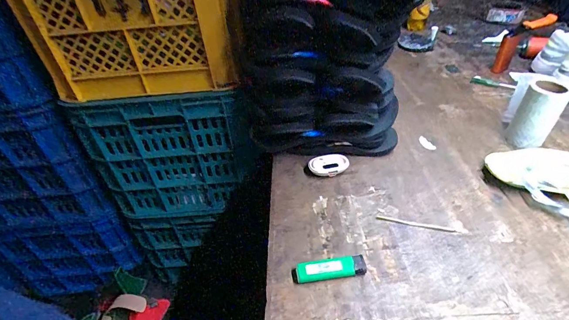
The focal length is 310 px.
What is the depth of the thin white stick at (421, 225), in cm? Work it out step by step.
Endpoints: (375, 217), (465, 232)
Actual size: about 12.2 cm
Size in the image = sqrt((465 - 375)^2 + (232 - 217)^2) = 91 px
Depth = focal length * actual size / size in the image = 310 * 12.2 / 91 = 41.6 cm
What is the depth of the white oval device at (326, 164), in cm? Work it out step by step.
Endpoints: (308, 169), (349, 162)
Actual size: about 6.8 cm
Size in the image = sqrt((349 - 308)^2 + (169 - 162)^2) = 42 px
Depth = focal length * actual size / size in the image = 310 * 6.8 / 42 = 50.2 cm
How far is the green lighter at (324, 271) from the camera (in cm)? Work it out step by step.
Endpoints: (291, 274), (365, 263)
Actual size: about 8.8 cm
Size in the image = sqrt((365 - 291)^2 + (274 - 263)^2) = 75 px
Depth = focal length * actual size / size in the image = 310 * 8.8 / 75 = 36.4 cm
